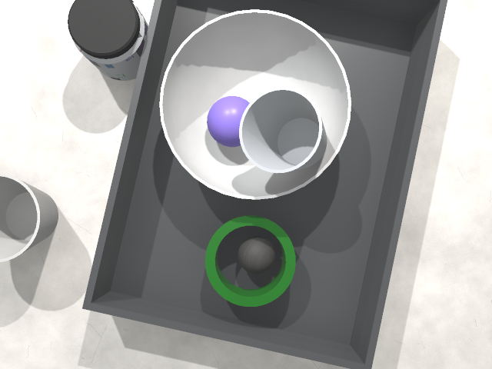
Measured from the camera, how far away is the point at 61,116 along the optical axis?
1.912 feet

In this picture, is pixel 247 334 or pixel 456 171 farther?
pixel 456 171

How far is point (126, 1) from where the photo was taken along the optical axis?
494 mm

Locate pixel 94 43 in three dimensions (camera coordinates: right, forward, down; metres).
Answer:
(-0.152, 0.492, -0.141)

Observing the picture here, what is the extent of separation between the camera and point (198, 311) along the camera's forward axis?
565 millimetres

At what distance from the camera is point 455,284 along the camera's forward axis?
575 millimetres

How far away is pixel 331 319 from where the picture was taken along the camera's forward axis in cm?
57.0

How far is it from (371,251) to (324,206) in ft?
0.243

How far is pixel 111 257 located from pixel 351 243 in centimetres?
27.5

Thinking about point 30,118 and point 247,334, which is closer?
point 247,334

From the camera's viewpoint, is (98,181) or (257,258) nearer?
(257,258)

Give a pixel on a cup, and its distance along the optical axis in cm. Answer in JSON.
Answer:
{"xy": [282, 131], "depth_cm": 54.4}

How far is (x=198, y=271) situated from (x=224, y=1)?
0.323m

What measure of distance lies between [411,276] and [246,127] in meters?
0.269

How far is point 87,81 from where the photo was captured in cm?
58.5

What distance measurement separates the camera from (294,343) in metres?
0.519

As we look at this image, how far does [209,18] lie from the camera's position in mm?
586

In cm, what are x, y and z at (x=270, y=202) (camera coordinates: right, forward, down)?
(2.9, 57.6, 2.1)
